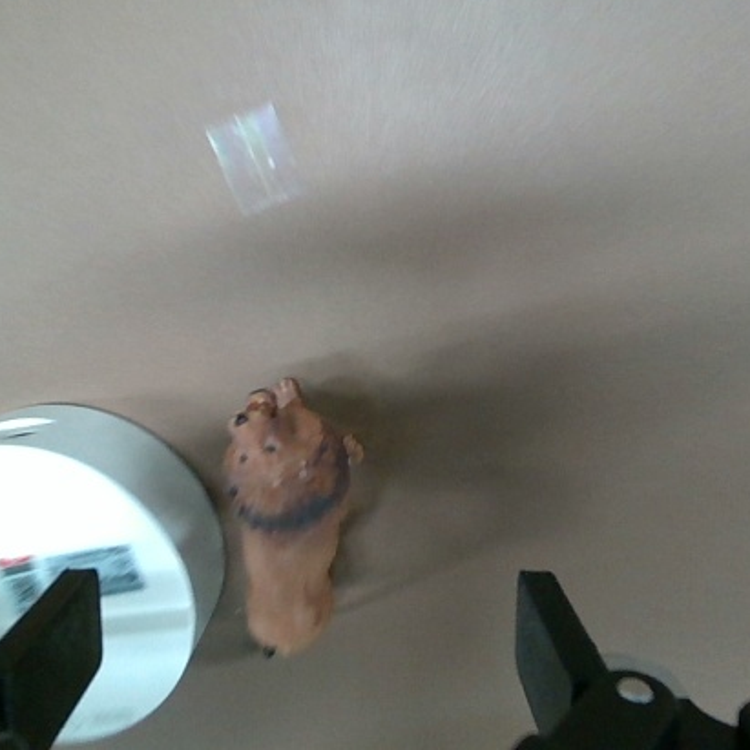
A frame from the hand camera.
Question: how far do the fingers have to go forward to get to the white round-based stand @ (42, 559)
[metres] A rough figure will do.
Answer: 0.08 metres

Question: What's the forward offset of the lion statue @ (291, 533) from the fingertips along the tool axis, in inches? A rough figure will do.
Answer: 1 inch

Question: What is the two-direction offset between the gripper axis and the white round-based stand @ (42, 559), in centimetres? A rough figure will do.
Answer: left by 10 centimetres and down by 3 centimetres

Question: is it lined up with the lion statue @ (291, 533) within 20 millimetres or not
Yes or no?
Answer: yes

